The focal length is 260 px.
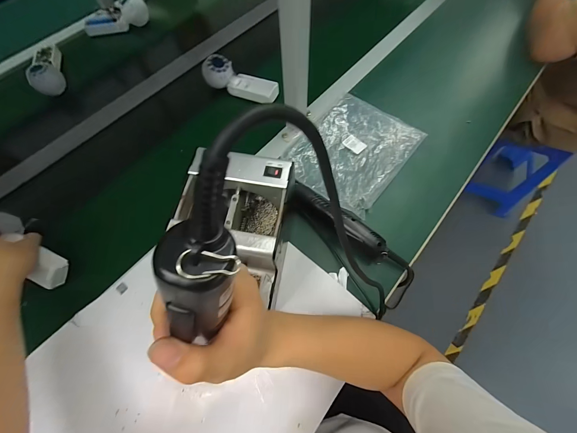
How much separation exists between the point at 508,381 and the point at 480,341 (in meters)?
0.240

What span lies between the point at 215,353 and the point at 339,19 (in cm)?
87.7

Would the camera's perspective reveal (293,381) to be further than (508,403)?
No

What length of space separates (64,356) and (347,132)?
0.575 metres

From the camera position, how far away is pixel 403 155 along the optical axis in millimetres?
486

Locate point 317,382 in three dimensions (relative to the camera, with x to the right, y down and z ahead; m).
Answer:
(0.039, 0.227, 0.355)

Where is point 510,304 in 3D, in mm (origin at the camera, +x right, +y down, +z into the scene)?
(1398, 554, 1629)

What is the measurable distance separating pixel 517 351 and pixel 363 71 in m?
1.954

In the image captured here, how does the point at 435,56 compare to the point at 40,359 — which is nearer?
the point at 40,359

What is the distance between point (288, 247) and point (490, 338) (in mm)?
2007

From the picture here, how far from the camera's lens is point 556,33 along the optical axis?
0.577 metres

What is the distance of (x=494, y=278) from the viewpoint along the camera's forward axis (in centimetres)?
113.1

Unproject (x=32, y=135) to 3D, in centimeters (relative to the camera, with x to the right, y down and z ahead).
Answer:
(-92.0, -29.1, 92.9)

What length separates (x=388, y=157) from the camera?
1.594 ft

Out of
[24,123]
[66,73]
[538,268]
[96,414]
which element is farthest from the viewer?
[538,268]

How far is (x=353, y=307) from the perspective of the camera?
14.72 inches

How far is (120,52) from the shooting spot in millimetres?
737

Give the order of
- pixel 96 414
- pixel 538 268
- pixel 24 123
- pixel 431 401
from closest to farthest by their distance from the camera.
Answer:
pixel 431 401, pixel 96 414, pixel 24 123, pixel 538 268

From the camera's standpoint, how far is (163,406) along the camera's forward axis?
338mm

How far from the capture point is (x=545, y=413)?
143.9cm

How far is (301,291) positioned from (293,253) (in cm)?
6.2

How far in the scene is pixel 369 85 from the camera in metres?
0.751

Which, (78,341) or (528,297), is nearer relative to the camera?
(78,341)
